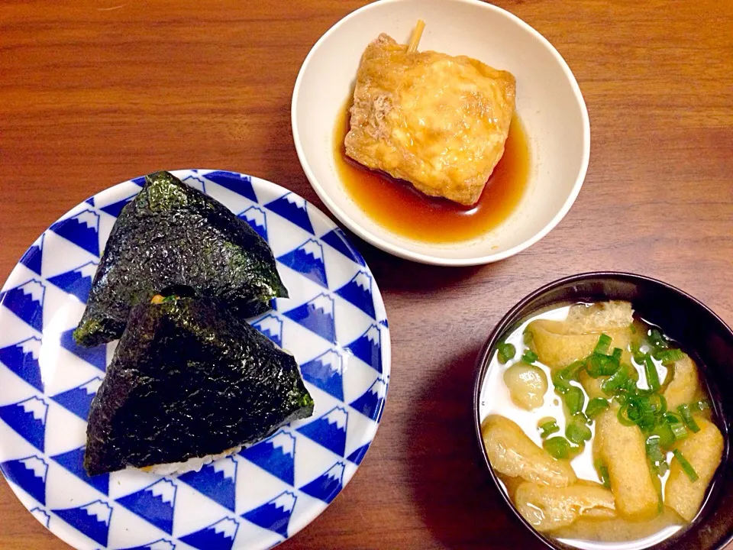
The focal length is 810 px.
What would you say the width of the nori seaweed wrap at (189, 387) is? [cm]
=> 9.3 cm
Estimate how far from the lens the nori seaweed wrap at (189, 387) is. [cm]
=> 35.0 cm
